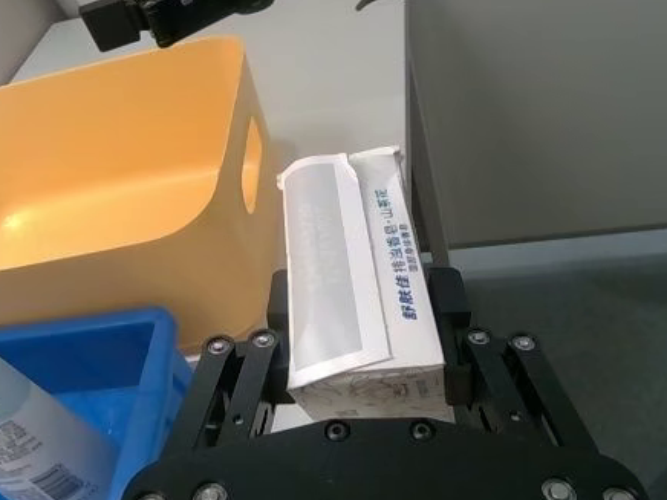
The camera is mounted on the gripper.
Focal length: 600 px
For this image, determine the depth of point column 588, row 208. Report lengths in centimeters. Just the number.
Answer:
115.7
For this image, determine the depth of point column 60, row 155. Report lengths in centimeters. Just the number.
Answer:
51.8
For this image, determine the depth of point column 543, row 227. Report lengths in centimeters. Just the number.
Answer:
120.7
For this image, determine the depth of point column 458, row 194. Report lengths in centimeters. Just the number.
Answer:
114.5
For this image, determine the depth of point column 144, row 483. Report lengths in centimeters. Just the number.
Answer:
10.3
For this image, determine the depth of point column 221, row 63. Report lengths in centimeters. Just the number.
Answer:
45.3
